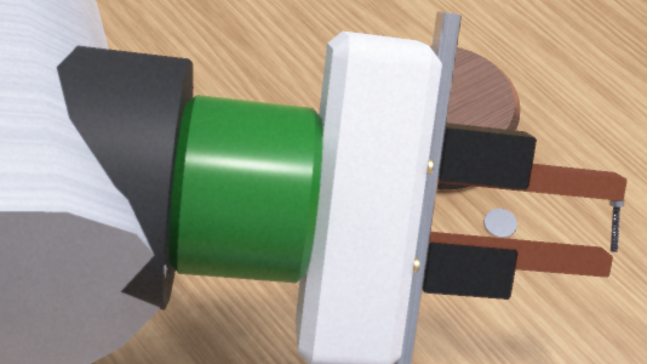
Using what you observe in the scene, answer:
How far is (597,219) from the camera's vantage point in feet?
1.651

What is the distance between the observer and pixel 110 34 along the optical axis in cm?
57.2

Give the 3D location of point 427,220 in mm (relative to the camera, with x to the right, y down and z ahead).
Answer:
(36, 13, 310)

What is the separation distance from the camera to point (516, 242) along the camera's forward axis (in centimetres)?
32.3

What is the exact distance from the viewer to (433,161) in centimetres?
29.7

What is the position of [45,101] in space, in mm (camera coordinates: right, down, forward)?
(-78, -23, 264)

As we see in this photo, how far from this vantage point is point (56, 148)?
0.256 metres

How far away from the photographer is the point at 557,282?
48.0cm

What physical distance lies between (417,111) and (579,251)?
0.274 feet

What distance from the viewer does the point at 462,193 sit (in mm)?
511

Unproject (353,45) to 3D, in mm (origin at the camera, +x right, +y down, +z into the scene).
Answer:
(9, -43, 285)

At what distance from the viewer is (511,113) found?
50.0 centimetres

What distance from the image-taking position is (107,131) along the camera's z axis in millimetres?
269
